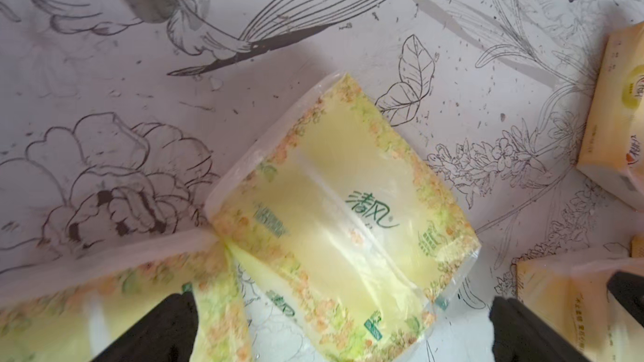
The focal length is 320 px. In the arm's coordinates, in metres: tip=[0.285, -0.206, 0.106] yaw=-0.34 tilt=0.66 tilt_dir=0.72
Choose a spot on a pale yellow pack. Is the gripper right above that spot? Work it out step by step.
Pale yellow pack: pixel (337, 221)
Spot straight below the gripper: (301, 260)
Offset right in the image ~ 0.020 m
Offset up in the image ~ 0.016 m
Image right, in the arm's axes = (cos(yaw), sin(yaw)) = (cos(-0.34), sin(-0.34)) = (0.943, -0.333)
Image up, in the arm's axes = (-sin(yaw), cos(yaw)) = (0.333, 0.943)
Move = offset right * image right + offset up * image up = 0.020 * (0.943, -0.333) + 0.016 * (0.333, 0.943) = (0.024, 0.008) m
Goal = tip + move = (0.285, -0.206) + (0.024, 0.008) = (0.309, -0.198) m
Length of the move = sqrt(0.024**2 + 0.008**2) = 0.025 m
Lined up (within 0.02 m)? 0.025 >= 0.02, so no
